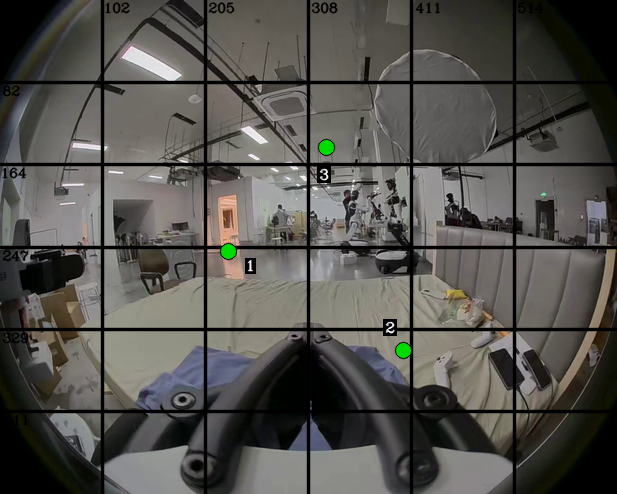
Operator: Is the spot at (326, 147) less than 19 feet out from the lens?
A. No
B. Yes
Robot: A
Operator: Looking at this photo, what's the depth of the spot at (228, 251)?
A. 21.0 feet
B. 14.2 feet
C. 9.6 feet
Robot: A
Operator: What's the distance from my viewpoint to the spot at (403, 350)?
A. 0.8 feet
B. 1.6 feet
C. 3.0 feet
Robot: B
